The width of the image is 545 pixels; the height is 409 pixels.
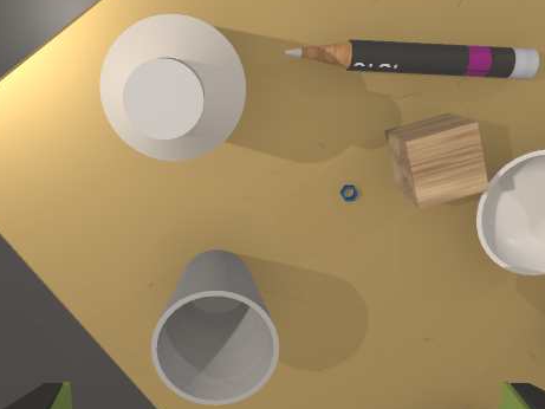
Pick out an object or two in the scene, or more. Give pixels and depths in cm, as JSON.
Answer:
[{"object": "nut", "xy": [351, 197], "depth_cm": 35.8}, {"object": "marker", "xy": [426, 58], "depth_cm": 32.2}, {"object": "cube", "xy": [438, 160], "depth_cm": 31.6}, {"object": "bottle", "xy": [173, 88], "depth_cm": 19.7}, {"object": "cup", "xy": [215, 332], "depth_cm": 35.4}, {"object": "bowl", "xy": [542, 212], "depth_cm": 37.2}]

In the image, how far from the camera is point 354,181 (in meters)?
0.359

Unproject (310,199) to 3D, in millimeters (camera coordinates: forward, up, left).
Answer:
(360, 4, -24)

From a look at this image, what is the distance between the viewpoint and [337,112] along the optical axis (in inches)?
13.57

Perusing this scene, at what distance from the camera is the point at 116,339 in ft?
1.236

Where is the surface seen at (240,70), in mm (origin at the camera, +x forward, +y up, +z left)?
(237, 59, 14)

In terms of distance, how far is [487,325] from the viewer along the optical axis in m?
0.398

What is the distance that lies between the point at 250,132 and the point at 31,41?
736 millimetres

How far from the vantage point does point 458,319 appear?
39.4 cm

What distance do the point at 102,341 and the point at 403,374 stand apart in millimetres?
214

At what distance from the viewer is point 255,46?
328 mm

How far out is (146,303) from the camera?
0.371 m

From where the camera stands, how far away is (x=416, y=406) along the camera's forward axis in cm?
41.2
